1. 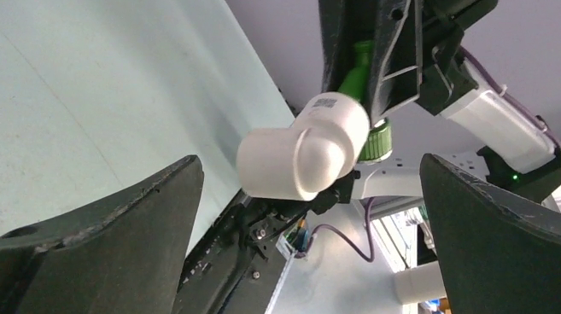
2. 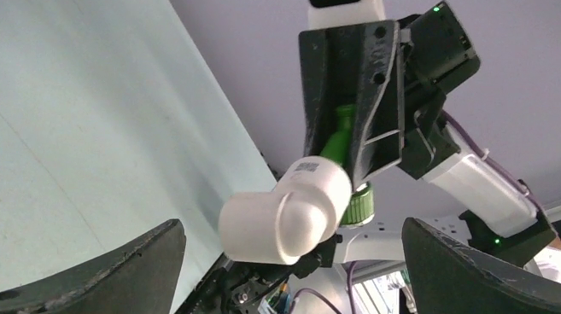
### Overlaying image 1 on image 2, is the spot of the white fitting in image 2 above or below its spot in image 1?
below

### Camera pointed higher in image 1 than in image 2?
no

